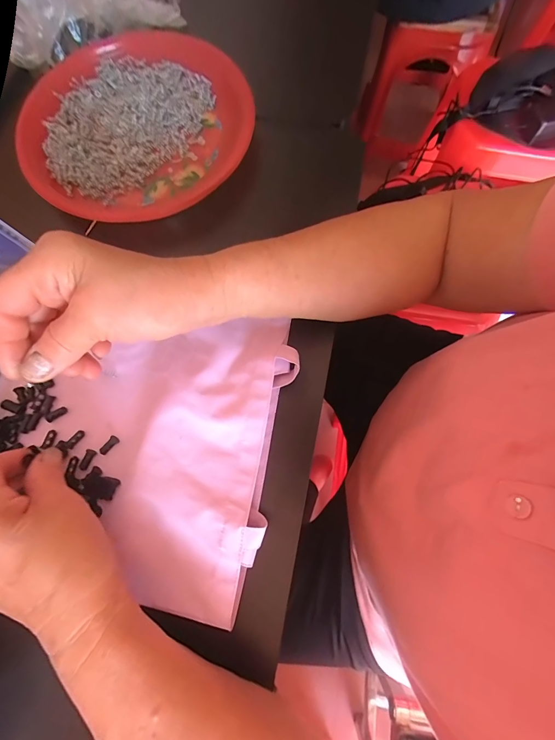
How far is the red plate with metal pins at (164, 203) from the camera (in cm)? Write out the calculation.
Edges: (16, 126), (255, 126)
True span ≈ 24.9 cm
Span in the image = 255 - 16 = 239 px
Focal length ≈ 340 px
Distance = focal length * true span / span in the image = 340 * 24.9 / 239 = 35.4 cm
